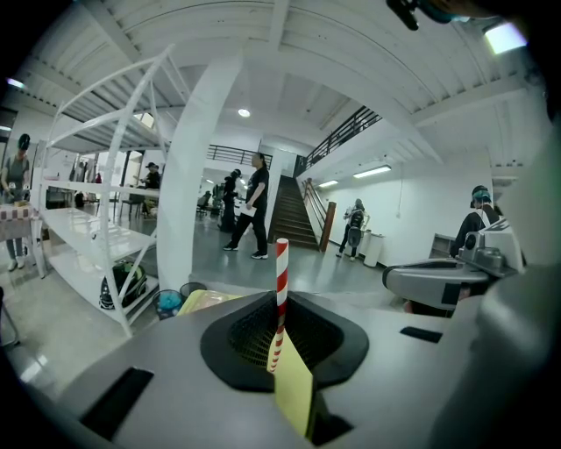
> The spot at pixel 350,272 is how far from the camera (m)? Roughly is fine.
2.16 metres
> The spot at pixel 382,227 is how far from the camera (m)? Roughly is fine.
2.80 metres
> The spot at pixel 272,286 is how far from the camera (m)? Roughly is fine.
1.37 metres
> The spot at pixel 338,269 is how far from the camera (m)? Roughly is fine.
2.24 metres
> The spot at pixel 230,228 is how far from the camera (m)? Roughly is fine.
3.30 metres
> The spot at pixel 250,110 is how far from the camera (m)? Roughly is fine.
4.90 metres
